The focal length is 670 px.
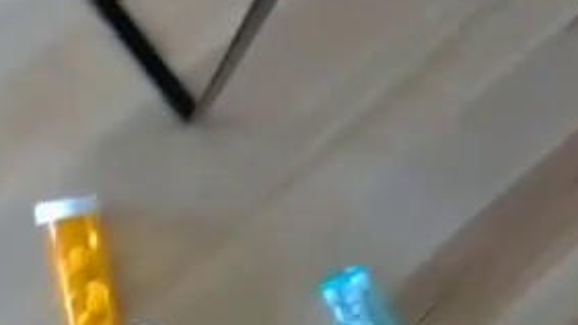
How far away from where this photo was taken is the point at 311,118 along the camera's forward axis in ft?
1.035

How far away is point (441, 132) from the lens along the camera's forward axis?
0.331 metres

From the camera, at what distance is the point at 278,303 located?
299mm

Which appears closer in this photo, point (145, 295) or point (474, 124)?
point (145, 295)

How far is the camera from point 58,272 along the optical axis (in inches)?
10.72

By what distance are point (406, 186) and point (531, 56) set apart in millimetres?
91

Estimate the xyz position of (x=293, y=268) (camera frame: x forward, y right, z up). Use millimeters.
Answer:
(303, 1, -48)

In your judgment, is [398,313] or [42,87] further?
[398,313]

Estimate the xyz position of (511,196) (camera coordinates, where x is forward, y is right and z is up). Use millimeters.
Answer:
(335, 105, -17)

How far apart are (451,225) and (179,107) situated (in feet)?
0.454

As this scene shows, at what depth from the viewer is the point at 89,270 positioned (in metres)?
0.268

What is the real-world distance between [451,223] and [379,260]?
0.130 ft

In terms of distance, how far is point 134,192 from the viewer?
11.38 inches

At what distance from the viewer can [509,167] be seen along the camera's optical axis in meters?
0.337

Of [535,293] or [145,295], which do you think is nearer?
[145,295]

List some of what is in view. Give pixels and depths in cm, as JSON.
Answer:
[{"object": "orange bottle", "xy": [77, 274], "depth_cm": 26.6}, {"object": "green bottle", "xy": [354, 305], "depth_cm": 29.9}]

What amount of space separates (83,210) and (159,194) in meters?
0.035

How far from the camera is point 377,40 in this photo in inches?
12.98
